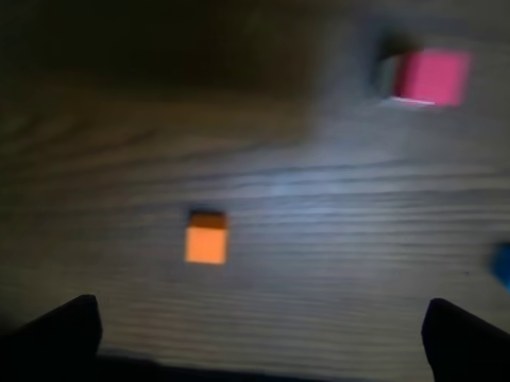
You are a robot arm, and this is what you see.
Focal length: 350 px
Operator: Would panning the wrist camera slightly right bring the pink cube at pixel column 432, row 70 nearer the image centre?
Robot: Yes
Operator: Two claims: the pink cube at pixel column 432, row 70 is to the left of the orange cube at pixel column 206, row 231, or the pink cube at pixel column 432, row 70 is to the right of the orange cube at pixel column 206, row 231, from the camera's view. Which direction appears in the false claim: right or left?
Robot: Left
